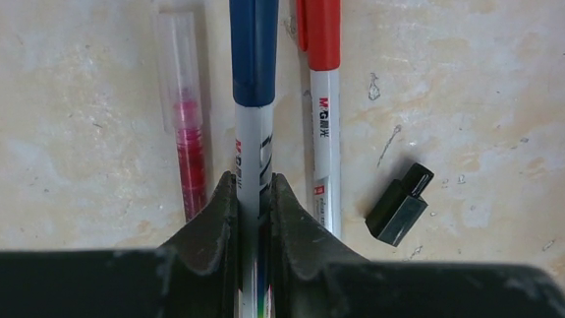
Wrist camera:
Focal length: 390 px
1. If we keep only the pixel columns to the left of the pinkish-red core's center, is the red cap at (320, 45)'s center kept?
[A] yes
[B] no
B
2. Which one, the red cap at (320, 45) or the pinkish-red core, is not the rightmost of the two?
[A] the pinkish-red core
[B] the red cap
A
3. If the gripper always grabs whichever remaining object is closest to the camera, would it grab the dark blue plastic cap at (254, 16) earlier than the pinkish-red core?
[A] no
[B] yes
B
4. To carry the dark blue plastic cap at (254, 16) over to the small loose black plastic cap at (400, 205), should the arm head toward the right side of the frame?
[A] no
[B] yes
B
5. Counting pixel columns from the left edge, does the small loose black plastic cap at (400, 205) sit in a lower-numbered column than the dark blue plastic cap at (254, 16)?
[A] no
[B] yes
A
